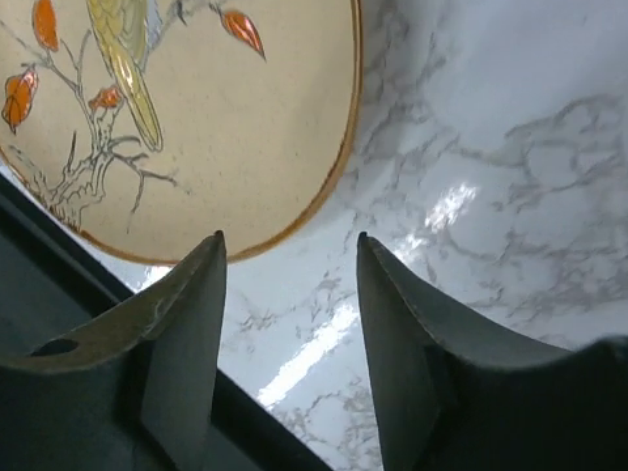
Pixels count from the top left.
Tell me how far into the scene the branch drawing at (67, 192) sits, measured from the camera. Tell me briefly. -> 0.243m or so.
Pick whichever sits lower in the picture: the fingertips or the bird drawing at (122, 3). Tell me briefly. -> The fingertips are lower in the picture.
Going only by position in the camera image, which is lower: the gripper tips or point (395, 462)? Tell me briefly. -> Point (395, 462) is lower in the camera image.
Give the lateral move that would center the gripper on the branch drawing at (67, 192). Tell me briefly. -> Roughly 0.108m to the left.
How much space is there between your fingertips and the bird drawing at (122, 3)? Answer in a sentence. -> I'd put it at 0.134m.
